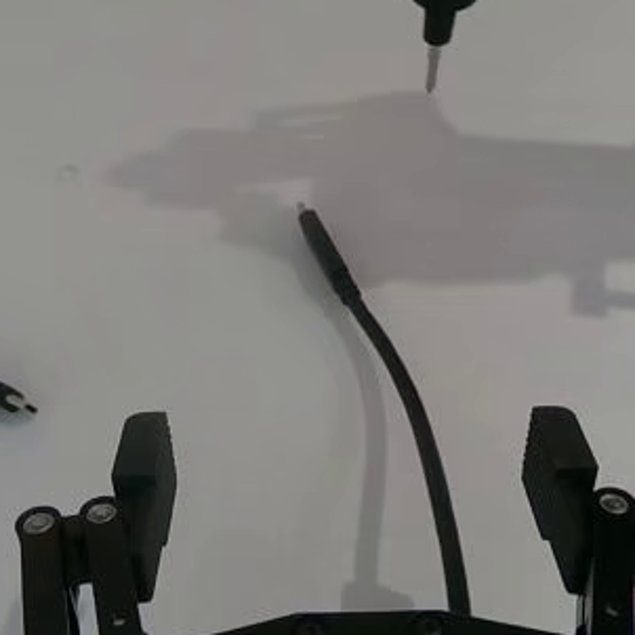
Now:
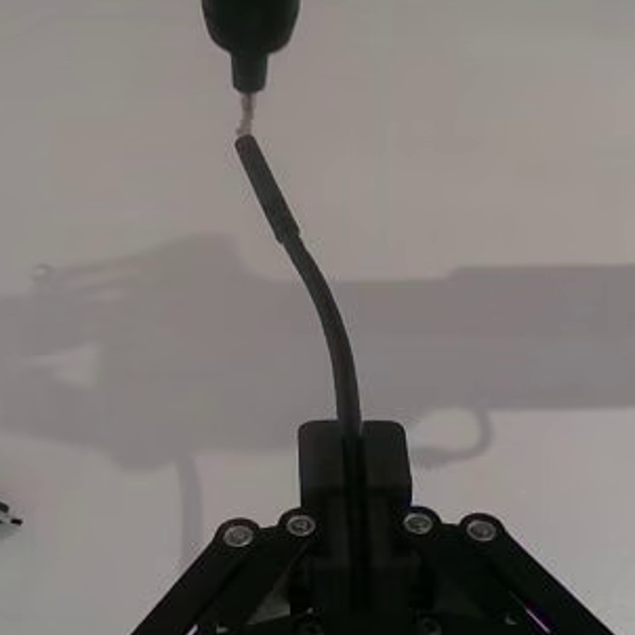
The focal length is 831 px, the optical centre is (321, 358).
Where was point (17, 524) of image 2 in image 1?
[32, 411]
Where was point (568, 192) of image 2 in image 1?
[617, 118]
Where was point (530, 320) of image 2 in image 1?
[573, 242]
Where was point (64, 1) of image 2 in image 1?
out of view
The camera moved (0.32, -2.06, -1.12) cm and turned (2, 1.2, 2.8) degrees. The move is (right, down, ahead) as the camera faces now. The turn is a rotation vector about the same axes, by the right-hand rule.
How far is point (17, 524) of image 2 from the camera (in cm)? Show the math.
In image 1: (32, 411)
Lens distortion: small
Corrected for the turn = (32, 411) rotated by (-2, -1.2, -2.8) degrees = (15, 455)
Shift in y = 455 - 524 = -69 px
Pixels from centre = 455 - 358 = 97 px
Depth = (focal length * move down - pixels from centre * move ahead) / shift = (831 * (-2.06) - 97 * (-1.12)) / (-69) = (-1711.86 - (-108.64)) / (-69) = -1603.22 / (-69) = 23.2 cm
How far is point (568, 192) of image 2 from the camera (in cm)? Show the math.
In image 1: (617, 118)
Lens distortion: small
Corrected for the turn = (617, 118) rotated by (-2, -1.2, -2.8) degrees = (584, 137)
Shift in y = 137 - 192 = -55 px
Pixels from centre = 137 - 358 = -221 px
Depth = (focal length * move down - pixels from centre * move ahead) / shift = (831 * (-2.06) - (-221) * (-1.12)) / (-55) = (-1711.86 - 247.52) / (-55) = -1959.38 / (-55) = 35.6 cm
